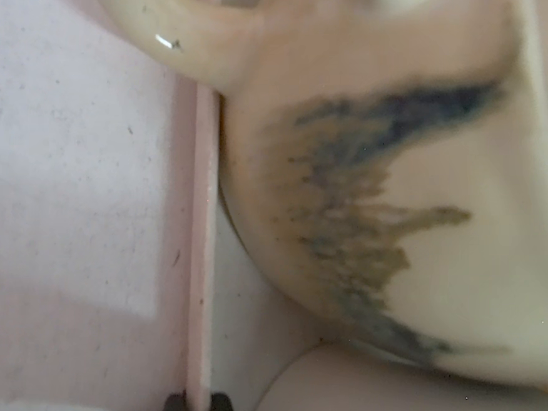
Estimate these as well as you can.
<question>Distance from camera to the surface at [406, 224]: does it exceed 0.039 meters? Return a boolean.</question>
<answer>true</answer>
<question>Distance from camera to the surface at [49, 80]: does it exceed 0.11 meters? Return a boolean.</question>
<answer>false</answer>
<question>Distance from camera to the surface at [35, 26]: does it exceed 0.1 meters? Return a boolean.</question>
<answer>false</answer>
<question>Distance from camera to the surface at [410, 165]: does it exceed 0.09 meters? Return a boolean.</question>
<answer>false</answer>
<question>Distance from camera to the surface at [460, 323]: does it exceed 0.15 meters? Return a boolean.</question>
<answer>false</answer>
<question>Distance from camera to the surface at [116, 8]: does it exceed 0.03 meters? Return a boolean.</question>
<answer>true</answer>
